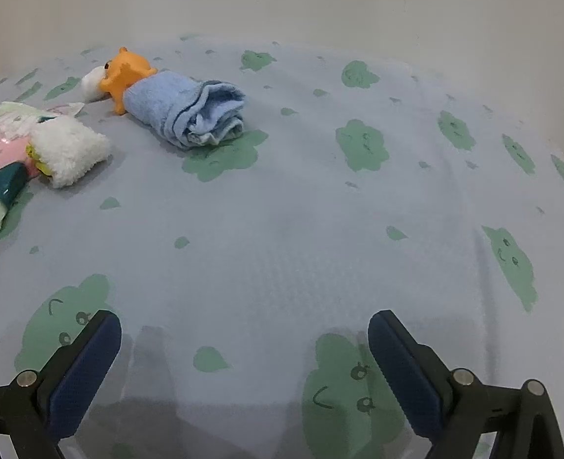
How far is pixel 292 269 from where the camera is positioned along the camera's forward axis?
14.6 centimetres

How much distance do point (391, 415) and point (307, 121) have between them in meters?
0.216

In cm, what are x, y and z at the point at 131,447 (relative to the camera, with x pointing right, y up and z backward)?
(-5.5, -8.6, -8.4)

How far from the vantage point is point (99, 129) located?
226mm

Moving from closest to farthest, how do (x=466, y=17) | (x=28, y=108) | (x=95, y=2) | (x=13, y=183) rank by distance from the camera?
1. (x=13, y=183)
2. (x=28, y=108)
3. (x=466, y=17)
4. (x=95, y=2)

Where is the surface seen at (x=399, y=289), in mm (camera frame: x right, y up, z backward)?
(59, -30, -142)

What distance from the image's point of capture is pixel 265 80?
293 millimetres

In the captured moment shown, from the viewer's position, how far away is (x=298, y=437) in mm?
96

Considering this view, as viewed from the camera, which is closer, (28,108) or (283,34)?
(28,108)

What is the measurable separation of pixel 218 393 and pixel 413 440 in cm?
8.4

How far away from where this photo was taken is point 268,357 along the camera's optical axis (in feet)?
0.384

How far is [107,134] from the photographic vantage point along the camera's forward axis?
220 mm

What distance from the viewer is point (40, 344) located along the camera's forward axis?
103 mm

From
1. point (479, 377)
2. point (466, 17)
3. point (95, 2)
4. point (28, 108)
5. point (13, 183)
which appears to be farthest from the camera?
point (95, 2)

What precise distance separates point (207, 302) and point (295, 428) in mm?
67

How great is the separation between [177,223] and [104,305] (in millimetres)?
60

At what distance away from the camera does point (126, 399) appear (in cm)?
9.7

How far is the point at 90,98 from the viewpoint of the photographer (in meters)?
0.262

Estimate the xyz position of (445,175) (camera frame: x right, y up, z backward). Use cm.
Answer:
(12.8, 4.0, -20.9)

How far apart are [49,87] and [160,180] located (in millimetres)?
344

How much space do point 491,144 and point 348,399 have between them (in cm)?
29.3

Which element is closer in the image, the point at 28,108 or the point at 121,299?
the point at 121,299

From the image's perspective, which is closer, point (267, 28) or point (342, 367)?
point (342, 367)
